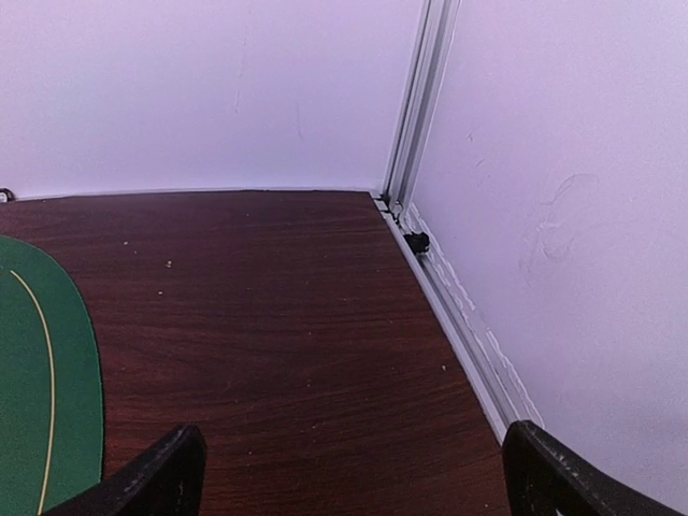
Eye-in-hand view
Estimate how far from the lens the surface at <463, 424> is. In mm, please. ~215 millimetres
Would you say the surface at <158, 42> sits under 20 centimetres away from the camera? no
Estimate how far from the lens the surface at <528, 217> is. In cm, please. ~27.0 centimetres
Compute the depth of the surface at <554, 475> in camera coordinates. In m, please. ~0.067 metres
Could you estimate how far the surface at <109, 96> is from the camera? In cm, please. ~32.3 centimetres
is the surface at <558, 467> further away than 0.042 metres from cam yes
